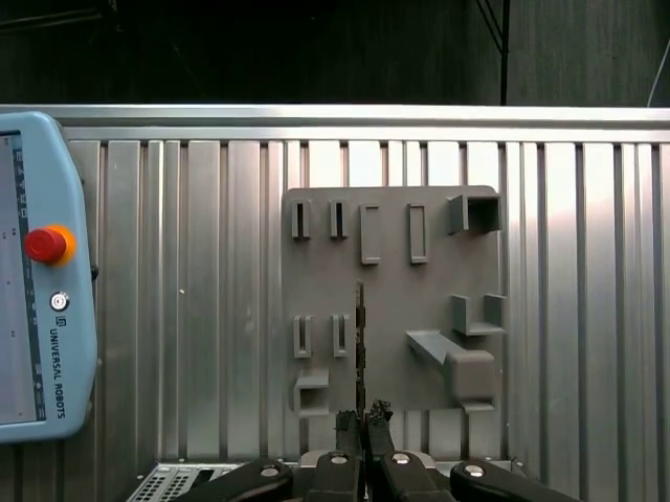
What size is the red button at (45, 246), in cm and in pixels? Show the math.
Physical size: about 2.9 cm
Edges: (45, 228), (45, 263)
Apparent size = 263 - 228 = 35 px
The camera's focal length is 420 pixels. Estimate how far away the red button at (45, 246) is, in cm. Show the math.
Distance from the camera = focal length * physical size / apparent size = 420 * 2.9 / 35 = 34.8 cm
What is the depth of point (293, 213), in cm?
38.2
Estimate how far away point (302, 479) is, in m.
0.11
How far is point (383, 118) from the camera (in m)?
0.41
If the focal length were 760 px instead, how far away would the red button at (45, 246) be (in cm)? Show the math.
Distance from the camera = focal length * physical size / apparent size = 760 * 2.9 / 35 = 63.0 cm
